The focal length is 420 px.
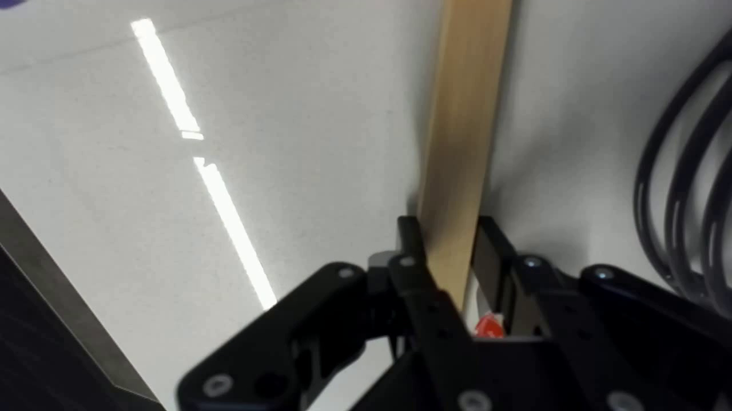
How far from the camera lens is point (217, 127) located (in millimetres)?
158

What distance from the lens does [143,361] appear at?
8.94 inches

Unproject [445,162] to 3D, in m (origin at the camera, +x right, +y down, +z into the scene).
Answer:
(0.028, -0.016, 0.152)

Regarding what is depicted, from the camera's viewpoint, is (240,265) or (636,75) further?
(240,265)

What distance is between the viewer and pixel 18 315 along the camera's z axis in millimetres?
1397

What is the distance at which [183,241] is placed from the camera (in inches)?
7.31

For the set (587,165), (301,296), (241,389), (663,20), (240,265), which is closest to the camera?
(241,389)

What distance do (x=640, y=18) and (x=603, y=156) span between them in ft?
0.154

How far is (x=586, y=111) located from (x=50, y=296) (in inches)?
66.57

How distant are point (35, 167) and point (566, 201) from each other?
213 mm

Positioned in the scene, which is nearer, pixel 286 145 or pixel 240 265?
pixel 286 145

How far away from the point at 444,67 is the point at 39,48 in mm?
139

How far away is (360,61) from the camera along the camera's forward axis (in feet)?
0.470

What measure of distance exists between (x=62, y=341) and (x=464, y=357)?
5.933ft

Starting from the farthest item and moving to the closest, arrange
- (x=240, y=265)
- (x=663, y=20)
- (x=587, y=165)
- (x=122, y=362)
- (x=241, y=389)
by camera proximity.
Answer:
(x=122, y=362) → (x=240, y=265) → (x=587, y=165) → (x=663, y=20) → (x=241, y=389)

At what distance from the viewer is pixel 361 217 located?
0.175 m

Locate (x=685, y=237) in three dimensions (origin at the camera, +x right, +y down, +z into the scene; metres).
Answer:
(0.120, 0.012, 0.160)

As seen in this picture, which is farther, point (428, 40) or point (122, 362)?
point (122, 362)

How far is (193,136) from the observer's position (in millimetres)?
160

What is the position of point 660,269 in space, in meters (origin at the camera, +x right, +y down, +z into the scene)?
(0.119, 0.026, 0.172)

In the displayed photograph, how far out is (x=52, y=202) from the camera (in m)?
0.178

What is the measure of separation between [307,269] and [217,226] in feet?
0.143

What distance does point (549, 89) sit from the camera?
14.5cm
